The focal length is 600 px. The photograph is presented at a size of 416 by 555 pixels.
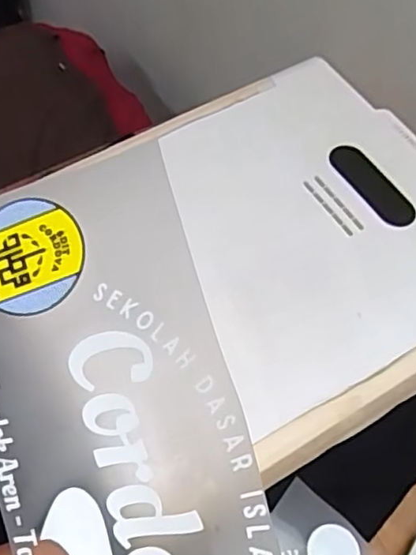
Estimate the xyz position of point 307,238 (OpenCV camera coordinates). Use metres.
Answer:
(0.103, -0.040, 0.666)

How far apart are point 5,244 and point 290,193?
1.539 ft

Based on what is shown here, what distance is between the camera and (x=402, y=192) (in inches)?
28.53

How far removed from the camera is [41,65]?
4.162ft

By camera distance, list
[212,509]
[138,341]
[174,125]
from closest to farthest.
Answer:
1. [212,509]
2. [138,341]
3. [174,125]

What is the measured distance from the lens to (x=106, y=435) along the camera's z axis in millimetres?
243

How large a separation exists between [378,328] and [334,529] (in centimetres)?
21.0

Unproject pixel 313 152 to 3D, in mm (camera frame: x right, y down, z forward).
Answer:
(119, -141, 735)

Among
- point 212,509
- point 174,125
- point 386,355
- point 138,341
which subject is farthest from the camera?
point 174,125

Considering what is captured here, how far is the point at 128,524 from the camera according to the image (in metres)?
0.231

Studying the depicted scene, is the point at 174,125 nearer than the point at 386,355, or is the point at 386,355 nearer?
the point at 386,355

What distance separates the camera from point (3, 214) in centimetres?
27.0

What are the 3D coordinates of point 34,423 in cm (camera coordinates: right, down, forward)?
(-7.4, 6.2, 24.6)

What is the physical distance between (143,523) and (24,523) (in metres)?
0.050

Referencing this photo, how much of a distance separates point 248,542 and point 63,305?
0.123 meters

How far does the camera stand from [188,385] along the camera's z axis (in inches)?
9.43

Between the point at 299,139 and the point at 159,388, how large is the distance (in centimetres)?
55.1

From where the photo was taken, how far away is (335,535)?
2.024ft

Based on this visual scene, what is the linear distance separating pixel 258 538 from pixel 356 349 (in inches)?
16.35

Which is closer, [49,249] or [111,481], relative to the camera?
[111,481]

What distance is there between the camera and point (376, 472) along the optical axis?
2.279ft

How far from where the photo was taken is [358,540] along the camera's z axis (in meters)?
0.626
